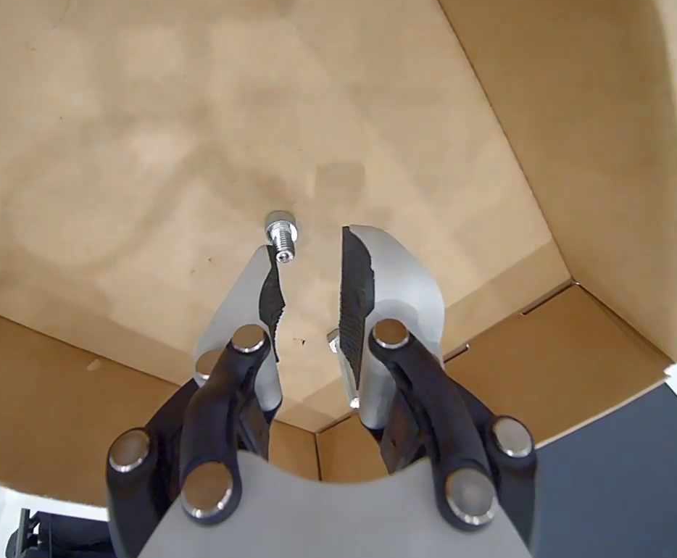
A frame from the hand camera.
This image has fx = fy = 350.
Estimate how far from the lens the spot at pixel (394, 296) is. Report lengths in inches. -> It's 3.9 in away.
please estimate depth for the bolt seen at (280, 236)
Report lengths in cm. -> I'd estimate 13.2 cm.
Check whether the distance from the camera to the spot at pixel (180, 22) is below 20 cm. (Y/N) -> Y
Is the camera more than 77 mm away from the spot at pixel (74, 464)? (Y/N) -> Y
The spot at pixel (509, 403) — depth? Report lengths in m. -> The depth is 0.189 m.
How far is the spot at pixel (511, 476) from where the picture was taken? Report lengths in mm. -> The camera is 66 mm from the spot at pixel (511, 476).
